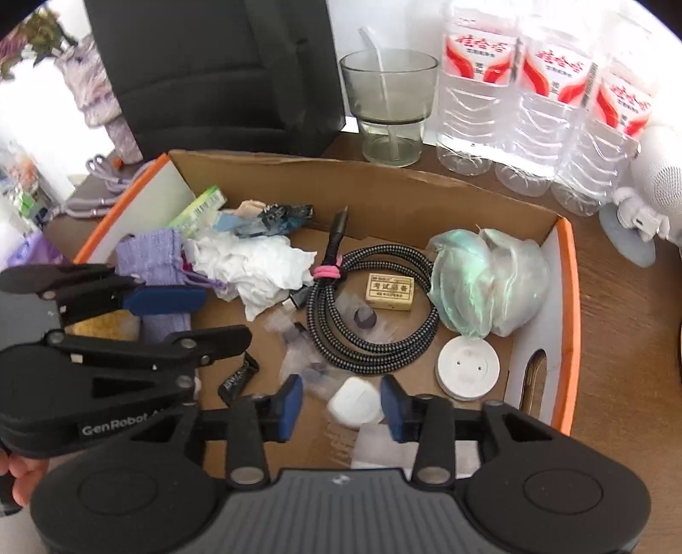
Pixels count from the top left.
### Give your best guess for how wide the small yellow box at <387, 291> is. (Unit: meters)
0.031

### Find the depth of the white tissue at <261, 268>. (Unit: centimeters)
21.1

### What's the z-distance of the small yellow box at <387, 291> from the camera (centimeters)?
20.5

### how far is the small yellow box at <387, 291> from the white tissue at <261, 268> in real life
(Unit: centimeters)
8.6

